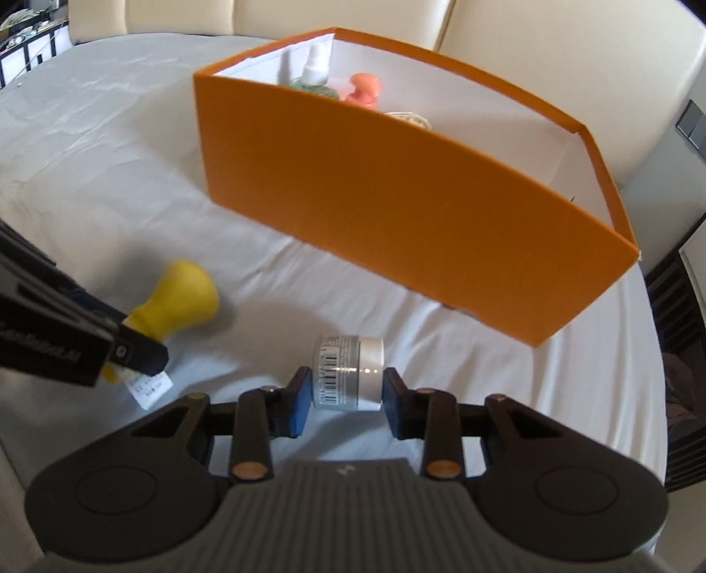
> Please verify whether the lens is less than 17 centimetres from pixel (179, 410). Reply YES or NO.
YES
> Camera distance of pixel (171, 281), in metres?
0.157
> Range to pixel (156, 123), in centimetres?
31.3
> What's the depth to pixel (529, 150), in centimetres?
29.6
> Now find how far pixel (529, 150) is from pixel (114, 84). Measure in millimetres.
665
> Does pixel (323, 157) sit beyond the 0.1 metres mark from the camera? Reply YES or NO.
YES
